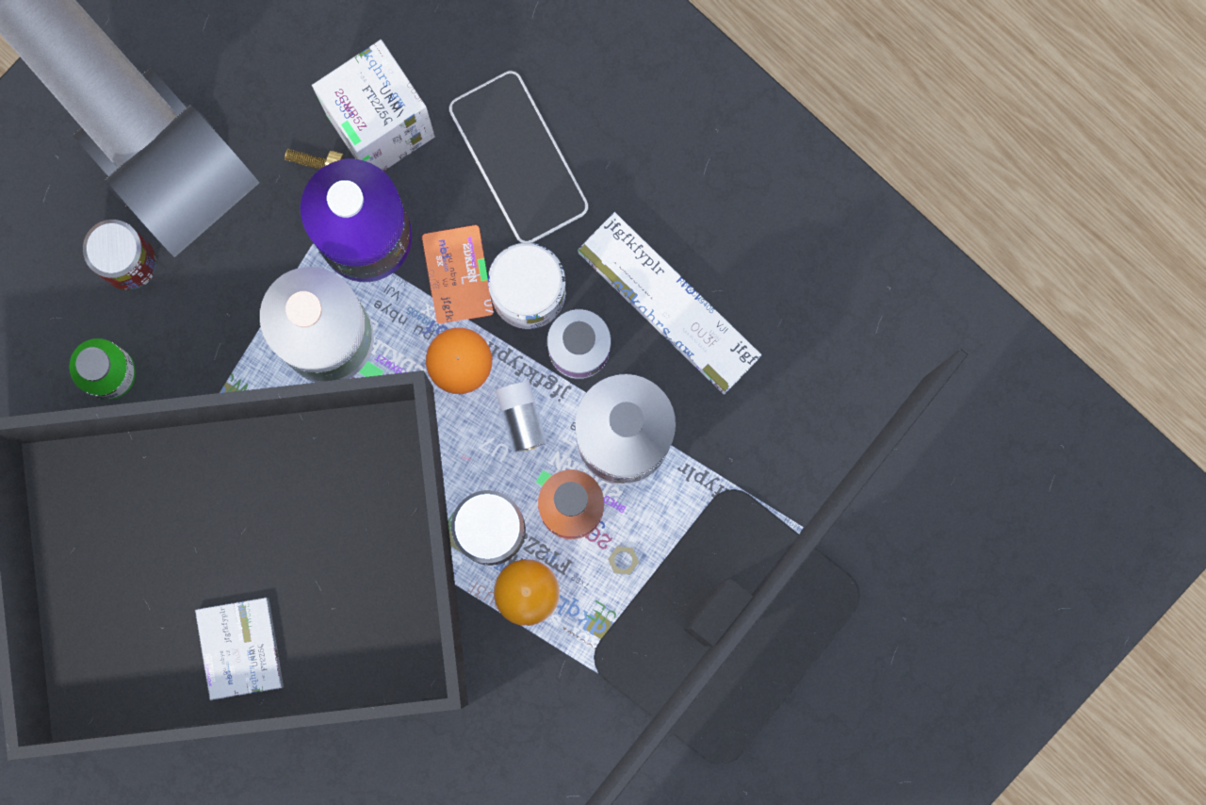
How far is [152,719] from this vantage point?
142.22 inches

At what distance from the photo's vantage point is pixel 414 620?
3.619m

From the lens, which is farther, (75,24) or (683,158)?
(683,158)

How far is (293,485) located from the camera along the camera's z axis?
3627 millimetres

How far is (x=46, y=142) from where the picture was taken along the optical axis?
11.976 ft

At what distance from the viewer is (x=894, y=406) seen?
3.639 meters

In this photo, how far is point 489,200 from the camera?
364.9 centimetres

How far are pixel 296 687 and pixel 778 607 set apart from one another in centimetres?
45.7

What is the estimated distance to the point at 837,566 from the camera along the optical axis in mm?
3617

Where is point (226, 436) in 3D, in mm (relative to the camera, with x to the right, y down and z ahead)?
(-353, 32, 3629)

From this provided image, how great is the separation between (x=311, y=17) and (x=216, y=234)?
0.224m

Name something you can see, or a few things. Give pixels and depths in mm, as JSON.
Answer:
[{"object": "bottle", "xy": [624, 429], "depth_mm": 3323}]

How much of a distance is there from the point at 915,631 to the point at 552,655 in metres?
0.341

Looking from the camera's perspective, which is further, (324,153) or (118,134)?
(324,153)

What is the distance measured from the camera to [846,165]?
11.983 feet

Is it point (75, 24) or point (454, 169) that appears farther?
point (454, 169)

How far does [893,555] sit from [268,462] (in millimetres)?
592

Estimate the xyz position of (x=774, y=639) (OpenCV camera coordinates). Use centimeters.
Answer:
(16.1, 22.1, 361.3)
